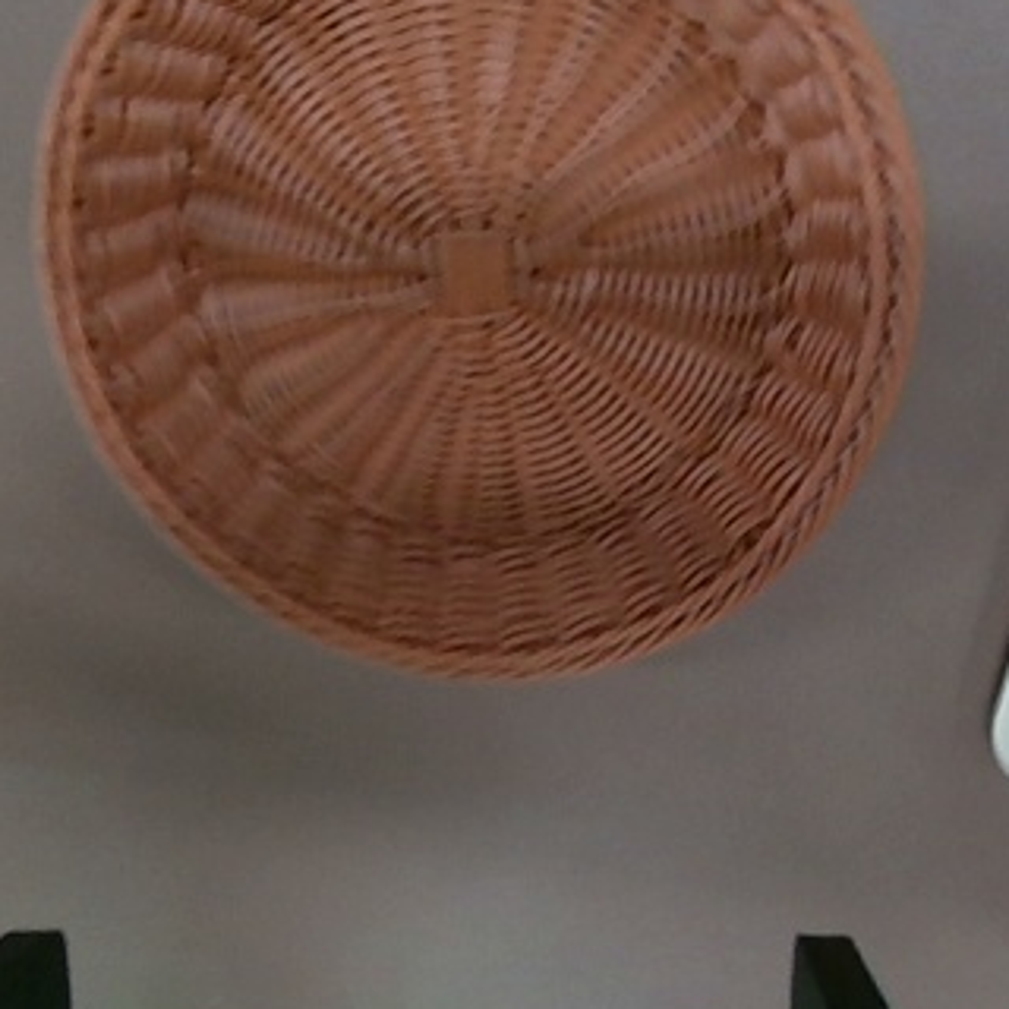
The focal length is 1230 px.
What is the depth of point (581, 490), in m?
0.479
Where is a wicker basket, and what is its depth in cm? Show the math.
Pixel: (484, 212)
Endpoints: (45, 233), (919, 233)
Span in pixels = 919 − 45 = 874 px
Physical span ≈ 28.5 cm
Distance = focal length × physical span / span in pixels = 1230 × 28.5 / 874 = 40.1 cm
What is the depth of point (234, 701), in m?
0.551
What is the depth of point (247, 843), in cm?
58.5
